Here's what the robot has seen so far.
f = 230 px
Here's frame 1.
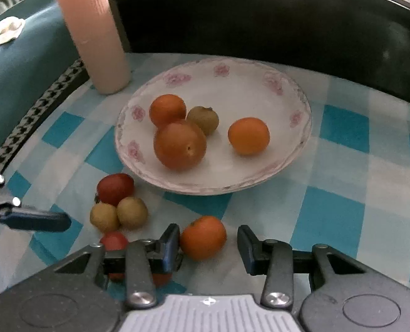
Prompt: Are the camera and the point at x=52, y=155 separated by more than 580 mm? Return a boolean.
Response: False

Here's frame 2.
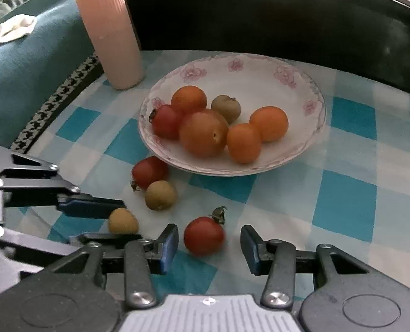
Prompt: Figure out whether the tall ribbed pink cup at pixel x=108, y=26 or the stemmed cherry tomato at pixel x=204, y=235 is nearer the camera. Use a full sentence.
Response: The stemmed cherry tomato at pixel x=204, y=235 and the tall ribbed pink cup at pixel x=108, y=26 differ in depth, and the closer of them is the stemmed cherry tomato.

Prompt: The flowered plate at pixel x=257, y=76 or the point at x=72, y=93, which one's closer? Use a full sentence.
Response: Depth-wise, of the point at x=72, y=93 and the flowered plate at pixel x=257, y=76, the nearer is the flowered plate at pixel x=257, y=76.

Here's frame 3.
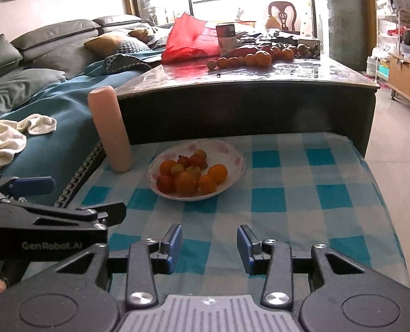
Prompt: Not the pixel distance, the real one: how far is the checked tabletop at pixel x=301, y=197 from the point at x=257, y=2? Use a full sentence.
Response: Between the checked tabletop at pixel x=301, y=197 and the point at x=257, y=2, the distance is 3596 mm.

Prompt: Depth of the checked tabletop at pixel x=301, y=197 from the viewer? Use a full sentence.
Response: The camera sees the checked tabletop at pixel x=301, y=197 at a depth of 336 mm.

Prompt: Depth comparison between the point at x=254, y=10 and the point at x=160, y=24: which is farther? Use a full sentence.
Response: Looking at the point at x=254, y=10 and the point at x=160, y=24, the one further back is the point at x=254, y=10.

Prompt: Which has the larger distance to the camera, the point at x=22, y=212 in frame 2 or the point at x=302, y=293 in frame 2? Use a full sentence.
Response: Between the point at x=302, y=293 in frame 2 and the point at x=22, y=212 in frame 2, the one that lies farther from the camera is the point at x=22, y=212 in frame 2.

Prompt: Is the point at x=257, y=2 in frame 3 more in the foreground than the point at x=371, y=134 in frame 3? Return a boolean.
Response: False

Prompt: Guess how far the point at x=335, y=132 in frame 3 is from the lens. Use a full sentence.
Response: The camera is separated from the point at x=335, y=132 in frame 3 by 445 mm.

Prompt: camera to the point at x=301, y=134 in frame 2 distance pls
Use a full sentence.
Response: The point at x=301, y=134 in frame 2 appears at a camera distance of 182 mm.

